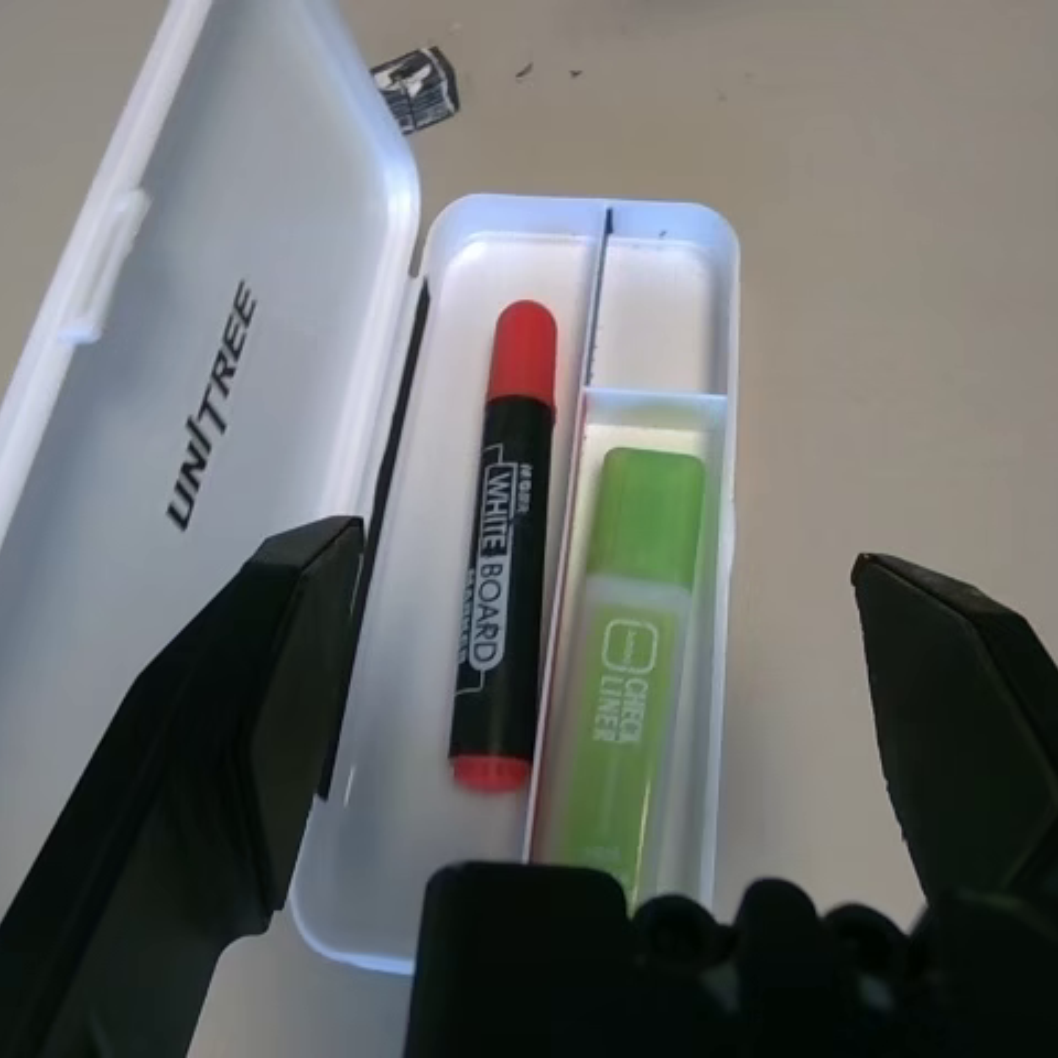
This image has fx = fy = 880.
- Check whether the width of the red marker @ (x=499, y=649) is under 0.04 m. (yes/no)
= Yes.
